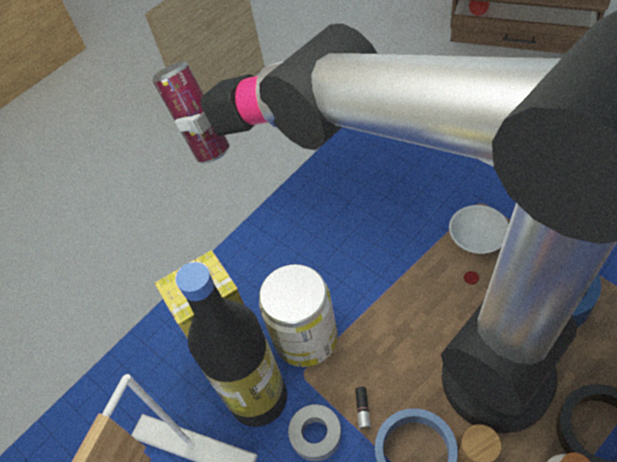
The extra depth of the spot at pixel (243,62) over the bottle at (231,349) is 178.7 centimetres.
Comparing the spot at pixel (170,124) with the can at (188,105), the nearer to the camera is the can at (188,105).
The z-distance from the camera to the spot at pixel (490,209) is 87.1 centimetres.
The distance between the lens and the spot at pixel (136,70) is 259.2 centimetres.
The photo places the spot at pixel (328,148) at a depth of 101.0 centimetres.
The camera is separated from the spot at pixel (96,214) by 215.1 centimetres.
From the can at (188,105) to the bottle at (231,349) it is 37.1 centimetres.
